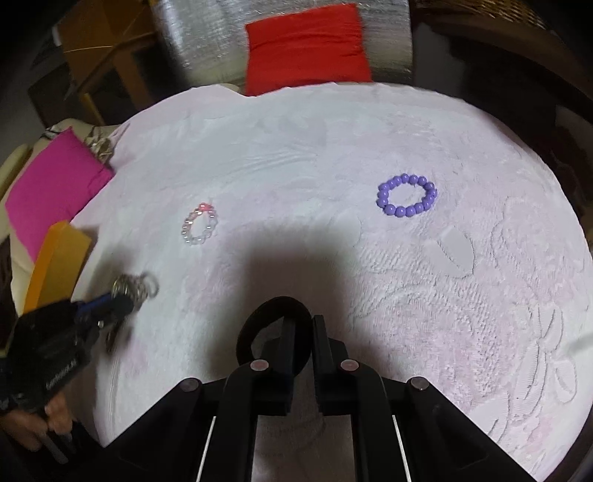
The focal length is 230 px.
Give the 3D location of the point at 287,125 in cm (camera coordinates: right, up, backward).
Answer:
(-1.9, 20.3, -29.7)

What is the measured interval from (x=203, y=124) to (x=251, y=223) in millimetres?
374

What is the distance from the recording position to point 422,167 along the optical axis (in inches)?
7.92

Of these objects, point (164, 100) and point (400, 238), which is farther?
point (164, 100)

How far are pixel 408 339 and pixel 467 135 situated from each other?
308 mm

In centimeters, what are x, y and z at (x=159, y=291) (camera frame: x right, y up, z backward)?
(-12.9, -2.8, -18.0)

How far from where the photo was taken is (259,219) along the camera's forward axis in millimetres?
196

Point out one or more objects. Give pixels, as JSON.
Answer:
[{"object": "black band", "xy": [256, 323]}, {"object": "pink-and-white bead bracelet", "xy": [200, 226]}, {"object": "pink pillow", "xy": [52, 188]}, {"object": "orange box", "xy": [59, 260]}, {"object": "purple bead bracelet", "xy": [406, 195]}, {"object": "red cloth", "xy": [307, 48]}]

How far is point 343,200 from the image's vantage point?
0.630ft

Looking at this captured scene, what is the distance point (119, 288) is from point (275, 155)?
0.220m

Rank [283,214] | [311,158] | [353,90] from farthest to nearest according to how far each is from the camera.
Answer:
[353,90] → [311,158] → [283,214]

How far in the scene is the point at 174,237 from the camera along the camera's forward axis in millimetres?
212

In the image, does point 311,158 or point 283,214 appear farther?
point 311,158

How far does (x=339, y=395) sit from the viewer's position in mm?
69

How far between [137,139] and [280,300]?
696 millimetres

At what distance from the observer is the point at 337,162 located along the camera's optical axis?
22.1 centimetres

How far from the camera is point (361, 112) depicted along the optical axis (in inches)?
11.39

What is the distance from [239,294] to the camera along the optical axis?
16.2 centimetres
